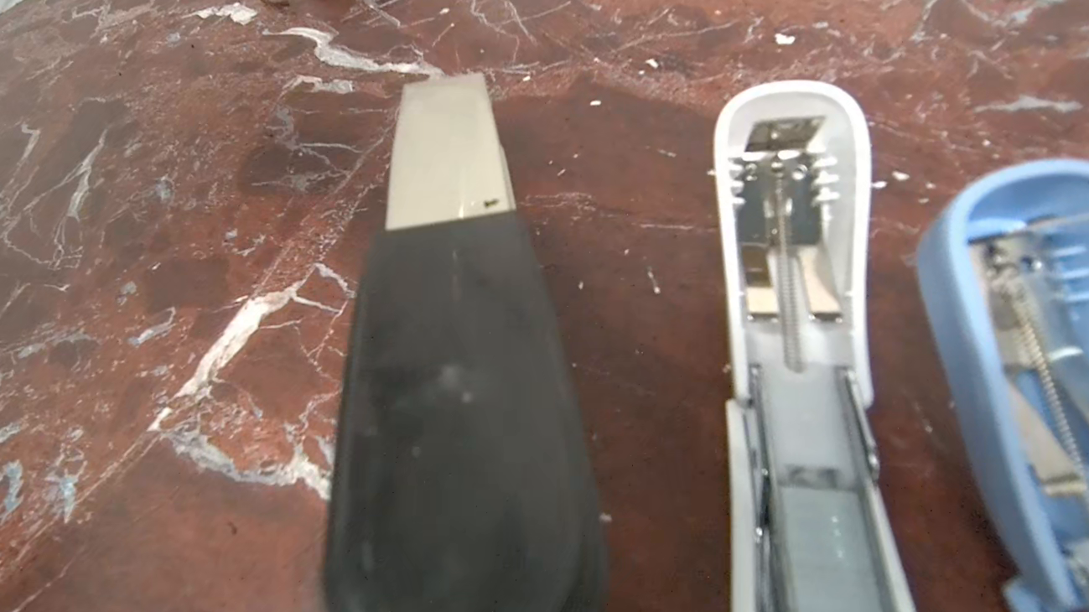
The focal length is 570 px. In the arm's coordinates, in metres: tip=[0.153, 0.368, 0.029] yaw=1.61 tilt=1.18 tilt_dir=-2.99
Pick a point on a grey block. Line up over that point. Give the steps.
Grey block: at (831, 550)
Going straight down, the gripper lands at: (475, 596)
Offset right in the image ≈ 0.057 m
Offset up in the image ≈ 0.004 m
Image right, in the arm's axes = (cos(yaw), sin(yaw)) = (cos(1.61), sin(1.61)) = (-0.039, 0.999)
Image up, in the arm's axes = (-sin(yaw), cos(yaw)) = (-0.999, -0.039)
Move = offset right × image right + offset up × image up = 0.057 × (-0.039, 0.999) + 0.004 × (-0.999, -0.039) = (-0.006, 0.057) m
Target = tip + move = (0.153, 0.368) + (-0.006, 0.057) = (0.147, 0.425) m
Length of the move = √((-0.006)² + 0.057²) = 0.057 m
Lined up before moving (within 0.02 m)? 0.057 ≥ 0.02, so no
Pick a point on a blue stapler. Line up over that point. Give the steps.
Blue stapler: at (1057, 392)
Going straight down, the gripper lands at: (475, 596)
Offset right in the image ≈ 0.095 m
Offset up in the image ≈ 0.021 m
Image right, in the arm's axes = (cos(yaw), sin(yaw)) = (cos(1.61), sin(1.61)) = (-0.039, 0.999)
Image up, in the arm's axes = (-sin(yaw), cos(yaw)) = (-0.999, -0.039)
Move = offset right × image right + offset up × image up = 0.095 × (-0.039, 0.999) + 0.021 × (-0.999, -0.039) = (-0.025, 0.094) m
Target = tip + move = (0.153, 0.368) + (-0.025, 0.094) = (0.128, 0.462) m
Length of the move = √((-0.025)² + 0.094²) = 0.097 m
Lined up before moving (within 0.02 m)? 0.097 ≥ 0.02, so no
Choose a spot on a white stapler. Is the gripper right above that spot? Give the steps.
White stapler: at (806, 376)
Going straight down, the gripper lands at: (475, 596)
Offset right in the image ≈ 0.062 m
Offset up in the image ≈ 0.032 m
Image right, in the arm's axes = (cos(yaw), sin(yaw)) = (cos(1.61), sin(1.61)) = (-0.039, 0.999)
Image up, in the arm's axes = (-sin(yaw), cos(yaw)) = (-0.999, -0.039)
Move = offset right × image right + offset up × image up = 0.062 × (-0.039, 0.999) + 0.032 × (-0.999, -0.039) = (-0.034, 0.061) m
Target = tip + move = (0.153, 0.368) + (-0.034, 0.061) = (0.119, 0.429) m
Length of the move = √((-0.034)² + 0.061²) = 0.070 m
Lined up (within 0.02 m)? 0.070 ≥ 0.02, so no
